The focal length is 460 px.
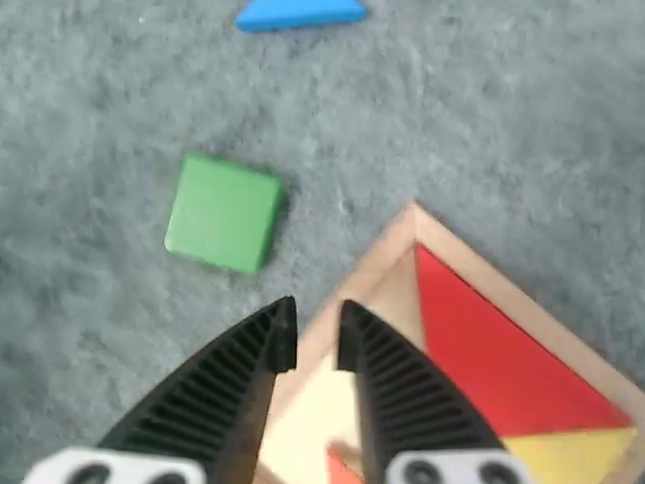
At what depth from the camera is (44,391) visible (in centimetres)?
17.7

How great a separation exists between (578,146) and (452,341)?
8.9 cm

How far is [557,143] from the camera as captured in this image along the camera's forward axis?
176 mm

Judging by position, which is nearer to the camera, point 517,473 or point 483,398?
point 517,473

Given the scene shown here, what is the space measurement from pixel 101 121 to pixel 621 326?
0.211m

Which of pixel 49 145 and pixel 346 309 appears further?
pixel 49 145

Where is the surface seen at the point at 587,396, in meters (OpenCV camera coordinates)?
(0.092, 0.054, 0.161)

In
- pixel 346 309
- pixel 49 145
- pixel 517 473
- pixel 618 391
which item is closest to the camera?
pixel 517 473

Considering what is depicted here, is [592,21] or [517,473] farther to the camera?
[592,21]

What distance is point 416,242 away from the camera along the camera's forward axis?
16.9cm

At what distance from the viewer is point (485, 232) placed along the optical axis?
0.175 meters

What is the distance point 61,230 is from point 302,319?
98 mm

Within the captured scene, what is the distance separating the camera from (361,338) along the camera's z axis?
11.2cm

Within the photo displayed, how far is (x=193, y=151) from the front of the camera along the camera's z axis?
181mm

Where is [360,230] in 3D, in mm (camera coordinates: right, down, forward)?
(14, -5, 177)

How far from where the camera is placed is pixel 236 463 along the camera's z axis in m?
0.082

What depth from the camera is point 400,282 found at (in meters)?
0.172

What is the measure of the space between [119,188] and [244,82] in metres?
0.063

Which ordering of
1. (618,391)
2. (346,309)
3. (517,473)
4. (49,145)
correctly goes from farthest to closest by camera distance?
(49,145) > (618,391) > (346,309) > (517,473)

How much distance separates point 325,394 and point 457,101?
12.2 cm

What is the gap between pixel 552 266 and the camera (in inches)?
6.82

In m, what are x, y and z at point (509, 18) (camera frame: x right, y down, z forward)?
(0.072, -0.087, 0.180)
